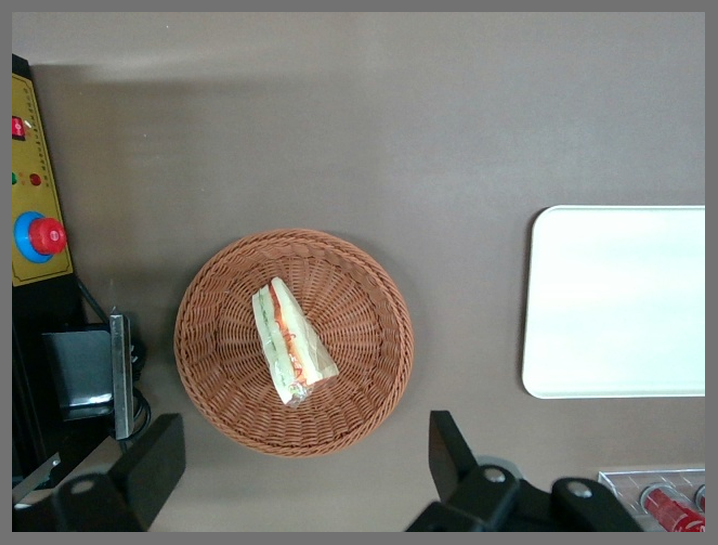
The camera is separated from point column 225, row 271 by 0.51 m.
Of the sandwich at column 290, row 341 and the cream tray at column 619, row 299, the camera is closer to the sandwich.
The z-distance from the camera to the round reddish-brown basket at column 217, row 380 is 0.55 m.
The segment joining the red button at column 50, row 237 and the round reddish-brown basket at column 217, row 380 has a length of 0.26 m.
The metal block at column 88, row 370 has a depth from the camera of 0.49 m.
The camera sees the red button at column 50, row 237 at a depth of 0.48 m.
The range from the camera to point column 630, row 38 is 0.51 m.
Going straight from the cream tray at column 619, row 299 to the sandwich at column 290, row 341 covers 0.44 m.
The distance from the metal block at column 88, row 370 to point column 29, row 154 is 0.25 m.
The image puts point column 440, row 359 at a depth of 0.58 m.
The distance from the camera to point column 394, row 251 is 0.55 m.
